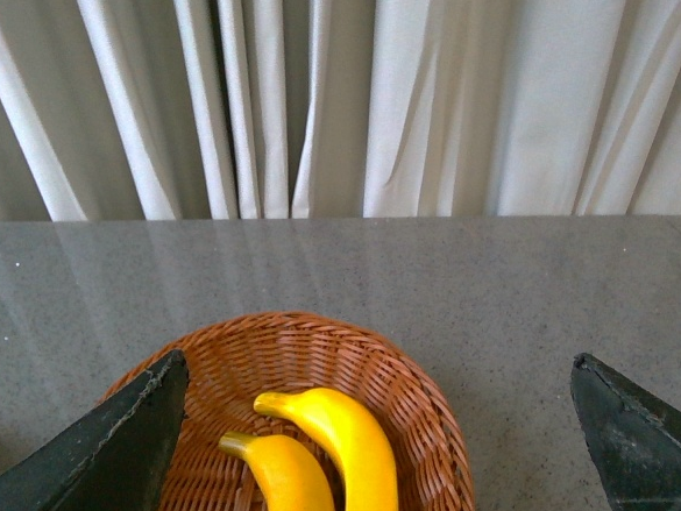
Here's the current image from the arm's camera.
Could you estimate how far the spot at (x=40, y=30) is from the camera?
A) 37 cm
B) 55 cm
B
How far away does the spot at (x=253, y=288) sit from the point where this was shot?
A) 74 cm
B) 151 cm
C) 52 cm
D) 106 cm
C
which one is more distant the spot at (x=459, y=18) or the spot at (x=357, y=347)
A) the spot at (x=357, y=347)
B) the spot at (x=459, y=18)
B
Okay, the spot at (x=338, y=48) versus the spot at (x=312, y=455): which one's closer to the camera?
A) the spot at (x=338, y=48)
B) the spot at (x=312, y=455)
B
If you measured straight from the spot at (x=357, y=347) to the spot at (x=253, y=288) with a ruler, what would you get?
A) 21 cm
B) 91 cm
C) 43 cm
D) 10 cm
A
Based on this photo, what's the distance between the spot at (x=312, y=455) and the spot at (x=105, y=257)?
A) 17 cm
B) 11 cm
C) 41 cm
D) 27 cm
C
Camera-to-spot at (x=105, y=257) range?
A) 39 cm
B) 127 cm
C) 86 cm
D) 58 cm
D
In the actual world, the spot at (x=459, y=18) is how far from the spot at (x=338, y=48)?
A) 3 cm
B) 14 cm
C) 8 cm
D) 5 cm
B
